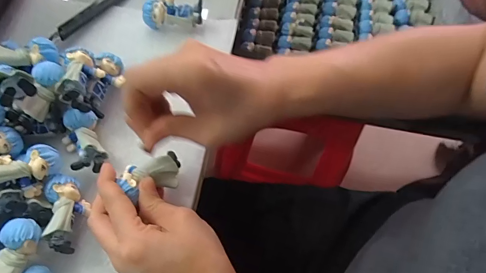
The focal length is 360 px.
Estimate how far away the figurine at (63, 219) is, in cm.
28.6
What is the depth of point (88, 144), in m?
0.30
